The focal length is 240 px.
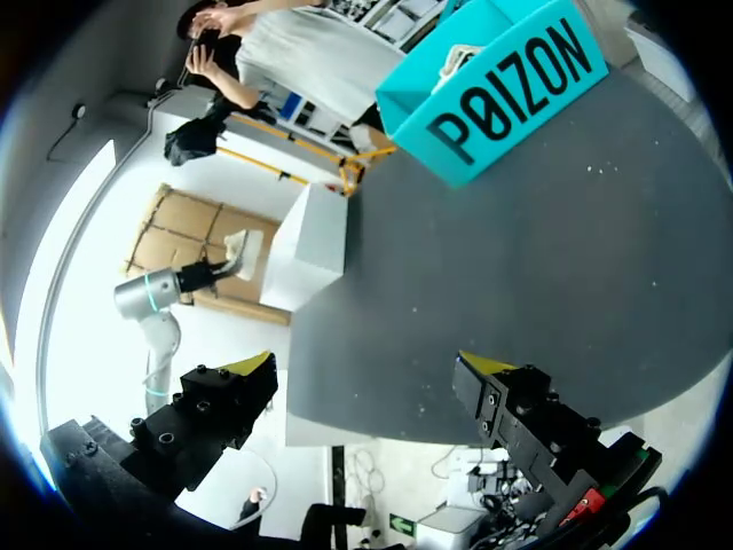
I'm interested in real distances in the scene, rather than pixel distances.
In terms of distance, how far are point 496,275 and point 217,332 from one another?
65.06 inches

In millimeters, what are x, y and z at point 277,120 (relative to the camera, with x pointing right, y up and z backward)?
(-859, 1465, -1922)

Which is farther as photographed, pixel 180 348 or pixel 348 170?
pixel 348 170

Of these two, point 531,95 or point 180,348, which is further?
point 180,348

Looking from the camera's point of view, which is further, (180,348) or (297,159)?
(297,159)

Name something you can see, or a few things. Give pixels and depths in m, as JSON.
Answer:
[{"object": "white box", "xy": [315, 241], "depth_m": 0.637}, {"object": "shoebox", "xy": [504, 86], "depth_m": 0.210}]

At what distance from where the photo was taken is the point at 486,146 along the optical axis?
0.300 metres

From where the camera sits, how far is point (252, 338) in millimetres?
1509

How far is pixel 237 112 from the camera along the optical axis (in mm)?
1630

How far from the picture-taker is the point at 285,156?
2.057 metres

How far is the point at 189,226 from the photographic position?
1.406 metres

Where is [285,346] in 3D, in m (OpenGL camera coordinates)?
(-0.577, -0.544, -1.623)

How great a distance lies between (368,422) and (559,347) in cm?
35.2

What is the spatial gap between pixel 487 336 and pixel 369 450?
1.528 metres

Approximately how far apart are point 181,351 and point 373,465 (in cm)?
146.0

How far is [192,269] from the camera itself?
0.485 meters

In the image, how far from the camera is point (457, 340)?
0.305m

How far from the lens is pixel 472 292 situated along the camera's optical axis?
1.011ft
